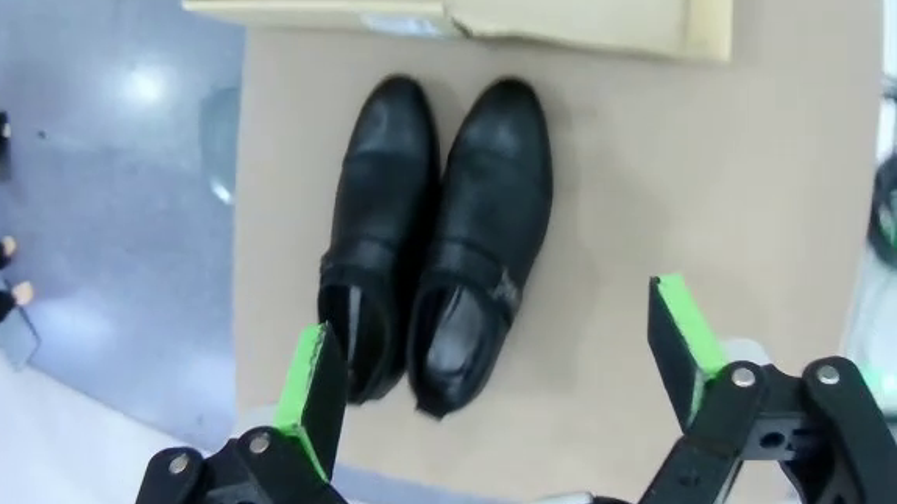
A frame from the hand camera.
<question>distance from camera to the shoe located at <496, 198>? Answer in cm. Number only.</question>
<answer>42.0</answer>
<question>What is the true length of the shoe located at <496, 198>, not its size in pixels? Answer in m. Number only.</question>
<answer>0.265</answer>
